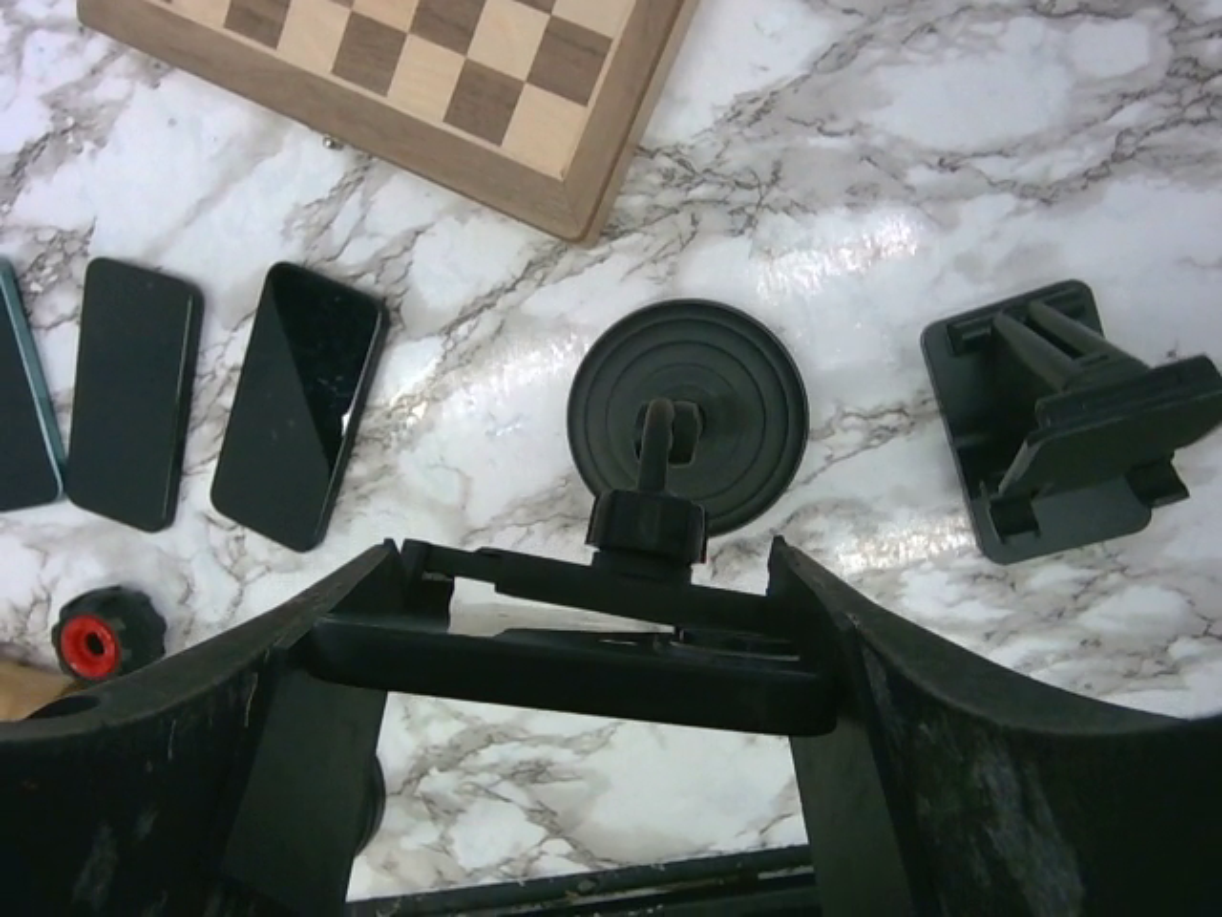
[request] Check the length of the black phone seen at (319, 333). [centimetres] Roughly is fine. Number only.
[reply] 15
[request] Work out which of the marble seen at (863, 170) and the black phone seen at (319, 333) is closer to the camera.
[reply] marble
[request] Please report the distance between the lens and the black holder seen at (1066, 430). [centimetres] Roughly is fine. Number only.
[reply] 22
